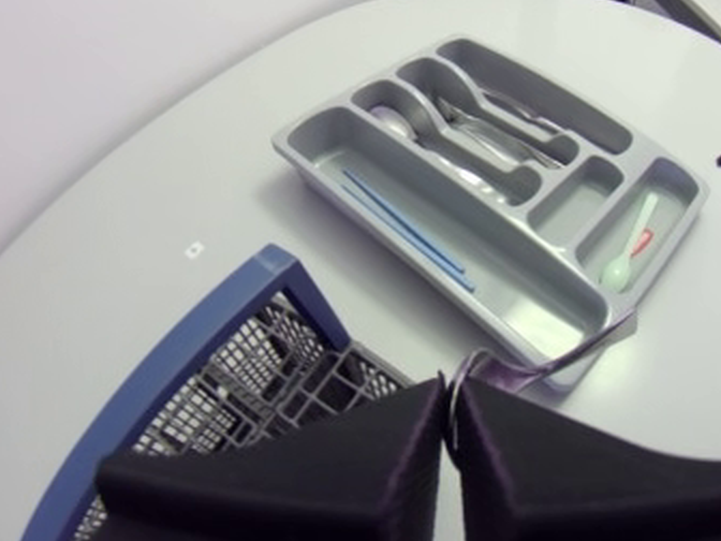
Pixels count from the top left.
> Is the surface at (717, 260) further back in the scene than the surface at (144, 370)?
yes
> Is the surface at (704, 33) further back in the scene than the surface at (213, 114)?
yes
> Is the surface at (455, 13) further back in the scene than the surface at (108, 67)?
yes
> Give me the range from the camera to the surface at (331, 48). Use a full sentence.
The distance between the camera and the surface at (331, 48) comes out to 66.7 cm.
